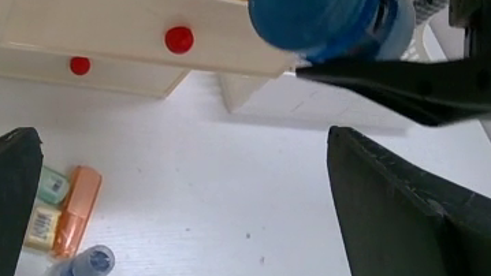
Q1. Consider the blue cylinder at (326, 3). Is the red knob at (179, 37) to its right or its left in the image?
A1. Left

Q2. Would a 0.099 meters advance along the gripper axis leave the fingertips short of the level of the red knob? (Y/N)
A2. Y

